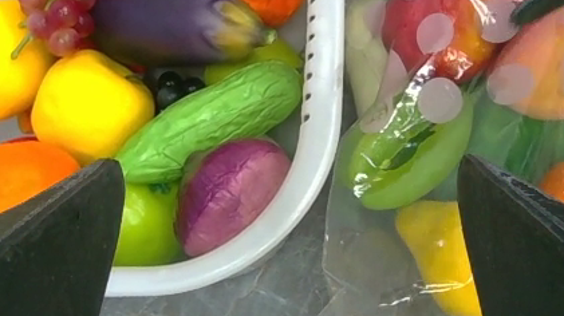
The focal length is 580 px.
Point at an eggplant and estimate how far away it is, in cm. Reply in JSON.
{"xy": [170, 20], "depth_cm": 35.7}
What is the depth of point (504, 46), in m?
0.332
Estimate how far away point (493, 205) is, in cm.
12.2
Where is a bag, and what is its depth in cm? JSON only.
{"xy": [469, 85], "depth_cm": 33.1}
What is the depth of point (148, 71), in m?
0.411
